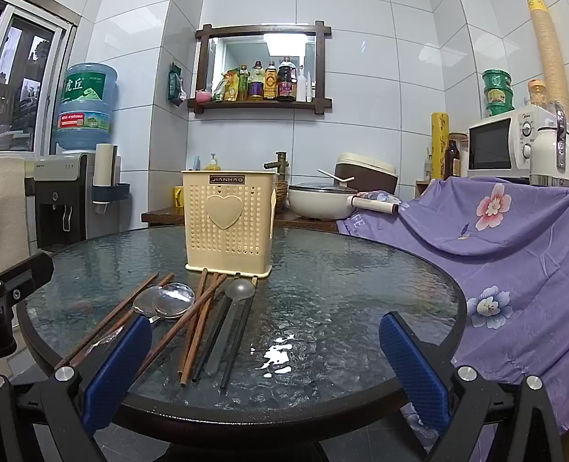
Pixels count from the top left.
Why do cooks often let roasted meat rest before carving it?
Resting helps the meat hold on to more of its juices when it is cut.
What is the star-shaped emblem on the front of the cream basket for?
The emblem on the front of the cream basket is a heart, not a star, and it looks decorative.
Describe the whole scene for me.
A dark round table with a shiny, textured top stands in a white-tiled room, with chopsticks and spoons lying beside a cream plastic container. Behind it are a water dispenser, a mirror with a shelf of bottles, and a large lidded pan. On the right, a white microwave sits on a surface draped with a purple floral cloth, and blue-padded gripper fingers show in the foreground.
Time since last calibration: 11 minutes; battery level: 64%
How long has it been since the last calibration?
It has been 11 minutes since the last calibration.
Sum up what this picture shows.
A gripper with blue pads reaches toward a round table holding loose chopsticks, spoons and a cream holder in a tiled kitchen or dining area.
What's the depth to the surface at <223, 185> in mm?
Estimated at 396mm.
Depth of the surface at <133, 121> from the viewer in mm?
1074mm from the camera.
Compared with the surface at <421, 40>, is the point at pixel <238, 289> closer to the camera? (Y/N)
Y
